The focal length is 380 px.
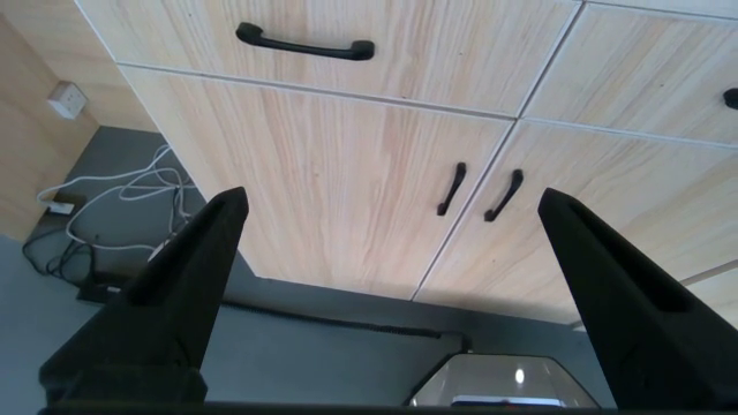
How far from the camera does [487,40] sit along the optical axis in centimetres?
32.5

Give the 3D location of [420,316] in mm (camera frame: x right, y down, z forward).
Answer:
(140, 277, 1035)

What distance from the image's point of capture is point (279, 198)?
619mm

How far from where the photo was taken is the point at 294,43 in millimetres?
355

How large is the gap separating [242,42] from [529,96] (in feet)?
0.896

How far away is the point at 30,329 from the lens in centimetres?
96.9

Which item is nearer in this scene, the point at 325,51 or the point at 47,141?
the point at 325,51

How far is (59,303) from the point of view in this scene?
3.274ft

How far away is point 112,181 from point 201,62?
3.151 feet

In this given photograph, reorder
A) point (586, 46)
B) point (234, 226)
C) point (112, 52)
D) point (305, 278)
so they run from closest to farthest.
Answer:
1. point (234, 226)
2. point (586, 46)
3. point (112, 52)
4. point (305, 278)

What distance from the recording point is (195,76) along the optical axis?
409 mm

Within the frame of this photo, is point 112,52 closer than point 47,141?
Yes

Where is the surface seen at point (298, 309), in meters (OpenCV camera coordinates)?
(-0.187, 0.256, 1.023)

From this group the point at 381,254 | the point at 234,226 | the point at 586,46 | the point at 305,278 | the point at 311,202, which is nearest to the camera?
the point at 234,226

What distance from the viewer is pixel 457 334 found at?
101.8 centimetres

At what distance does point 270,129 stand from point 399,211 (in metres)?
0.236

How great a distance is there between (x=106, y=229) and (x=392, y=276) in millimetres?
826

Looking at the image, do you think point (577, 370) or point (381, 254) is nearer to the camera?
point (381, 254)

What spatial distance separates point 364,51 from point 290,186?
28.6cm

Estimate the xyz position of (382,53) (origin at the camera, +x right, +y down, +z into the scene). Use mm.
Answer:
(13, -146, 351)

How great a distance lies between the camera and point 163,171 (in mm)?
1165

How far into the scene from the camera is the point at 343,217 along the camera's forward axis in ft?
2.108

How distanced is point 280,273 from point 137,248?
0.440 m
